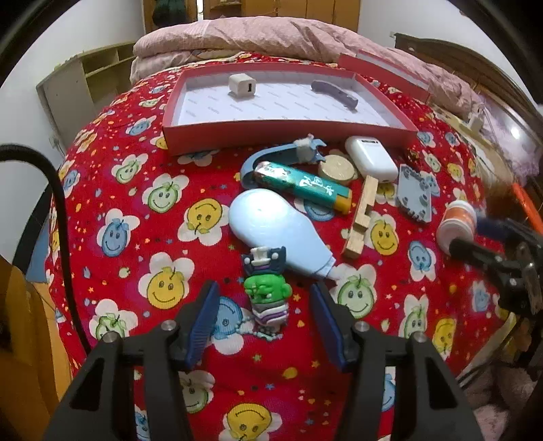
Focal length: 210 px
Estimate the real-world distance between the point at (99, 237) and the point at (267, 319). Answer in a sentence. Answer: distance from the point at (99, 237) to the point at (267, 319) is roughly 142mm
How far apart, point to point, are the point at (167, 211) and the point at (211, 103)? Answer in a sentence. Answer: Going straight from the point at (167, 211) to the point at (211, 103) covers 160mm.
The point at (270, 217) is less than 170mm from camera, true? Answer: Yes.
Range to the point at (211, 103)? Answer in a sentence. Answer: The camera is separated from the point at (211, 103) by 216mm.
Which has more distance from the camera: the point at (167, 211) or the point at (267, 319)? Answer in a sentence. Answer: As for the point at (267, 319) and the point at (167, 211), the farther away is the point at (167, 211).
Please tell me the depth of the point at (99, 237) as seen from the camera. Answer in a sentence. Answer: Seen from the camera, the point at (99, 237) lies at a depth of 129mm.
